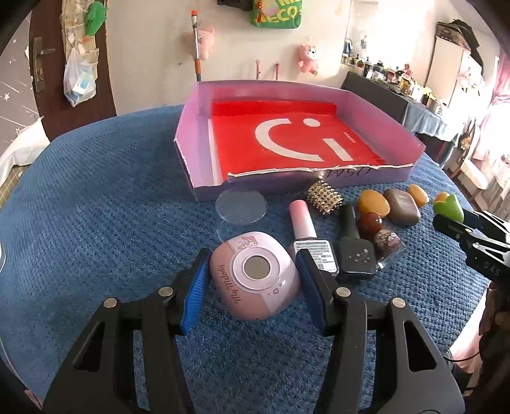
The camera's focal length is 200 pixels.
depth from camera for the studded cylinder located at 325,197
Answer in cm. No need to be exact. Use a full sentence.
Seen from the camera, the studded cylinder located at 325,197 lies at a depth of 17 cm.
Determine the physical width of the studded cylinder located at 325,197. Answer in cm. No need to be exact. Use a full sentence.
For the studded cylinder located at 325,197, the width is 3 cm.
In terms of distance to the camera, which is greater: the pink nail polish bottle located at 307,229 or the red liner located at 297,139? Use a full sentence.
Checking the pink nail polish bottle located at 307,229 against the red liner located at 297,139, the farther from the camera turns out to be the red liner.
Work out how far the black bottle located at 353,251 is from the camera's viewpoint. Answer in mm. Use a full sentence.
In this image, the depth of the black bottle located at 353,251 is roughly 134 mm.
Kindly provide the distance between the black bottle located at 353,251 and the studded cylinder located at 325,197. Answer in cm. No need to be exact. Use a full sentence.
Going straight from the black bottle located at 353,251 to the studded cylinder located at 325,197 covers 6 cm.
